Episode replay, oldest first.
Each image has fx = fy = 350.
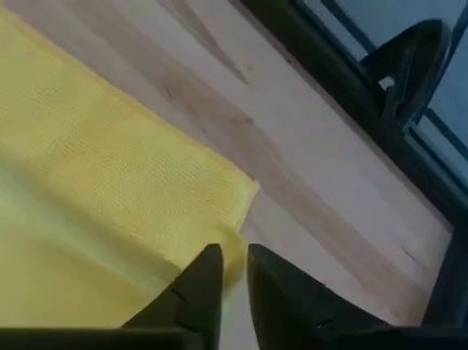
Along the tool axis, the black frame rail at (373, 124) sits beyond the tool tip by 14.8cm.
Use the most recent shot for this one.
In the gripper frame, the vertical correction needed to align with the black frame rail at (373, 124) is 1.8cm up.
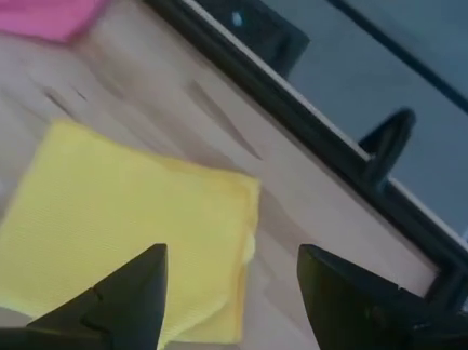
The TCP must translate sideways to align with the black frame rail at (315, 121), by 9.7cm to the right.
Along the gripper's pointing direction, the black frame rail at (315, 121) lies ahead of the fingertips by 24.3cm.
